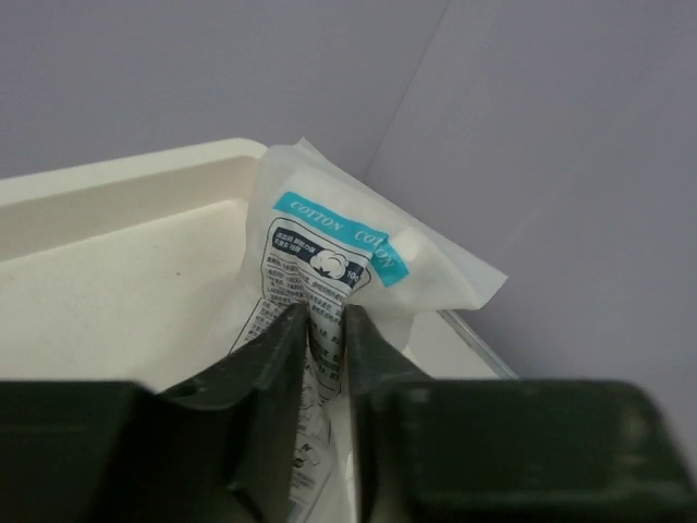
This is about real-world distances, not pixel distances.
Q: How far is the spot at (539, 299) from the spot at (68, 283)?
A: approx 546 millimeters
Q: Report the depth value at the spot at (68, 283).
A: It's 212 millimeters away.
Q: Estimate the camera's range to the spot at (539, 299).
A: 576 millimeters.
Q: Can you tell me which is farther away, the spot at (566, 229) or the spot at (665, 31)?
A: The spot at (566, 229) is the more distant one.
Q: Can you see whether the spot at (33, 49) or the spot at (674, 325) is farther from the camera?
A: The spot at (674, 325) sits farther back.
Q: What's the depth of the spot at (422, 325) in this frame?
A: I'd say 590 millimeters.
